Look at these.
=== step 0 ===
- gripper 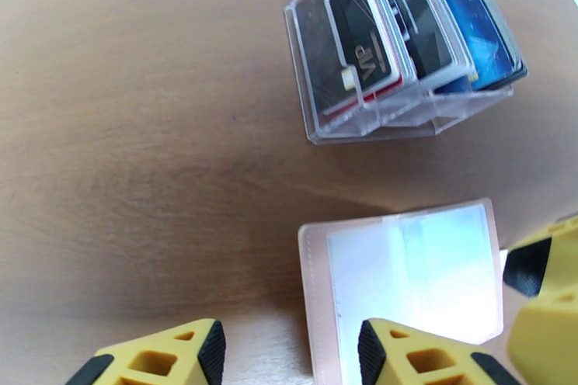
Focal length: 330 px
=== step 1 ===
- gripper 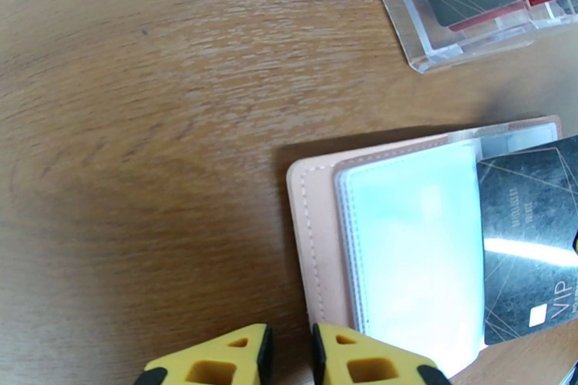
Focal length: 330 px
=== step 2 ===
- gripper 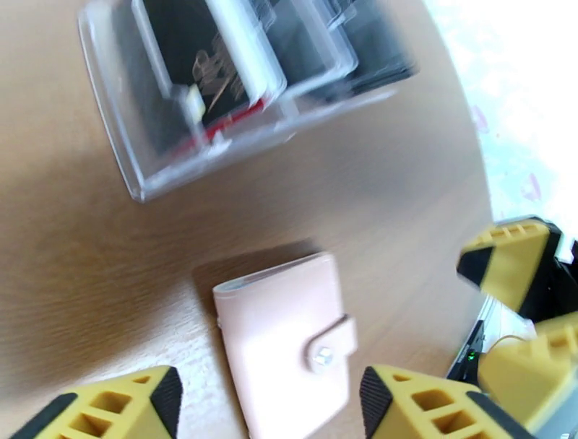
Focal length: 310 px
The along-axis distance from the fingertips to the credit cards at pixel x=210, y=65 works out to 0.05m.
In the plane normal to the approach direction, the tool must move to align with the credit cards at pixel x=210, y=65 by 0.02m left and 0.09m up.
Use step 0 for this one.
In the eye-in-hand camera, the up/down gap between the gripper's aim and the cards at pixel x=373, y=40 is 0.07m up.
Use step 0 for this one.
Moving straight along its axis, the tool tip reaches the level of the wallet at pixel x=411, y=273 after 0.07m.
